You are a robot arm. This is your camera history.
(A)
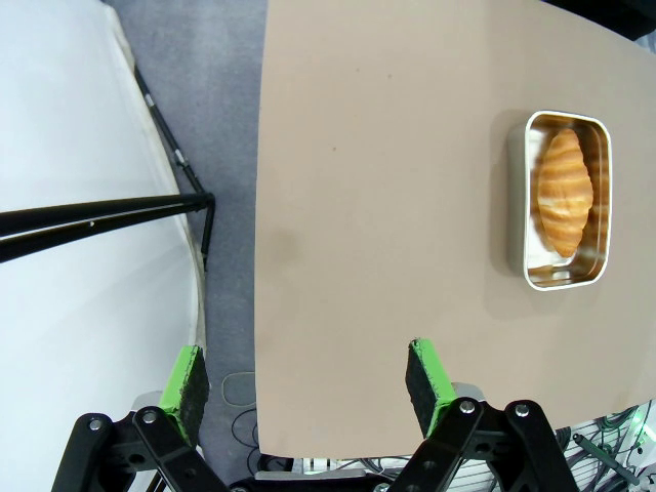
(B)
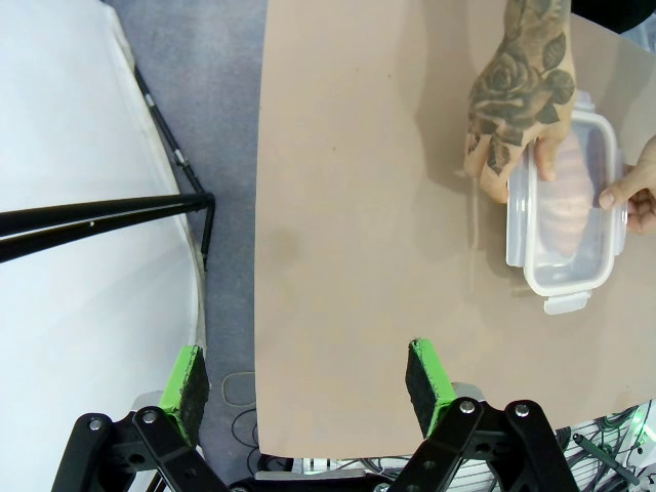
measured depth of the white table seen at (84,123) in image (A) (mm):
764
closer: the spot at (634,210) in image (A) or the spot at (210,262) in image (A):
spot at (634,210) in image (A)
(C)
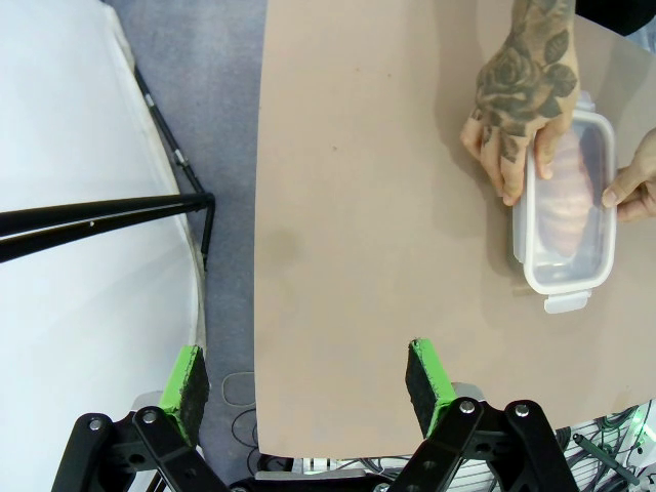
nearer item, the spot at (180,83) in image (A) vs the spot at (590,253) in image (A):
spot at (590,253) in image (A)
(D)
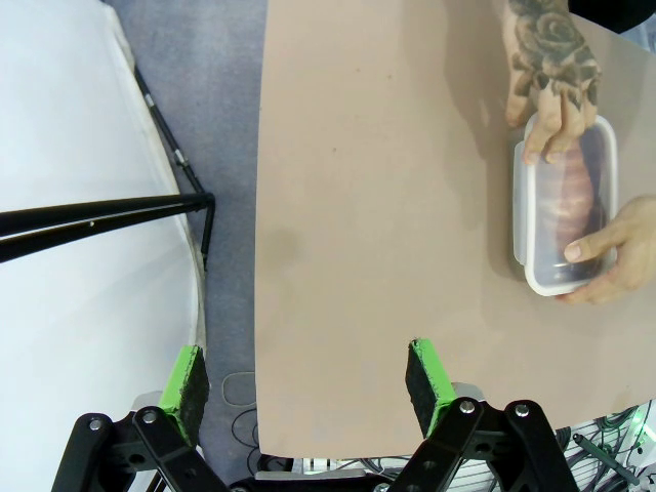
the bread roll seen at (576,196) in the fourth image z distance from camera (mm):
336
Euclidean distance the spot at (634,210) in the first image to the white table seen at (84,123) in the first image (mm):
1141
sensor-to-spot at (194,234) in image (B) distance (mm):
1220
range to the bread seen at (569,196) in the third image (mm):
342
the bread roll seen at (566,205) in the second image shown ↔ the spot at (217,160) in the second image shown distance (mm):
1060
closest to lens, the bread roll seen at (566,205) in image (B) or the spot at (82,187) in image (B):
bread roll seen at (566,205) in image (B)
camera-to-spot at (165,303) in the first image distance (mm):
994
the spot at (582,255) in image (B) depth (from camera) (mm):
360
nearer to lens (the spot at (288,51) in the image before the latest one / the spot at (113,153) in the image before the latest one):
spot at (288,51) in the image before the latest one
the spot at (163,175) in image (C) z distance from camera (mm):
1158
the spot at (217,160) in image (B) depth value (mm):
1166
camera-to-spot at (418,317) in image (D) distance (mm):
401
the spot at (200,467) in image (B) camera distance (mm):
73
